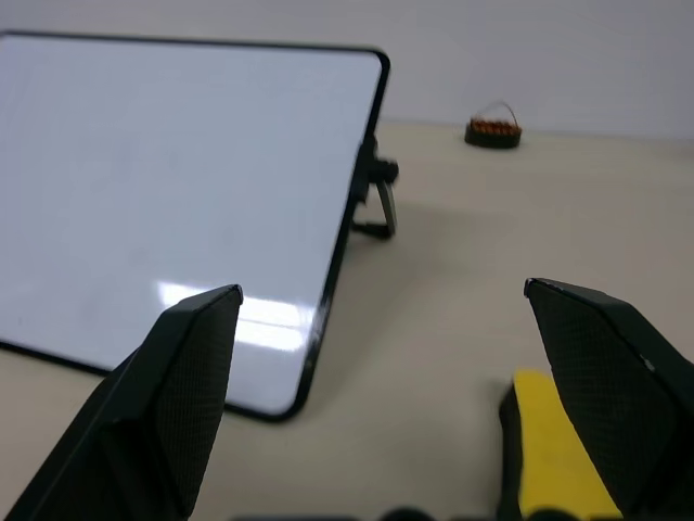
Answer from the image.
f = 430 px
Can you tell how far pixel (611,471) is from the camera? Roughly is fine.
Roughly 0.07 m.
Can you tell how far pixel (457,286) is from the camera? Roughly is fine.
Roughly 0.27 m.
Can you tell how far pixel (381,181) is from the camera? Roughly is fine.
Roughly 0.23 m.
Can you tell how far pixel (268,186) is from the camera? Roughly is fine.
Roughly 0.22 m.
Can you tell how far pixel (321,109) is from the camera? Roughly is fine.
Roughly 0.23 m.
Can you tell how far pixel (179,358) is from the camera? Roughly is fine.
Roughly 0.07 m.
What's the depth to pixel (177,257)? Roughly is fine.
Close to 0.22 m.
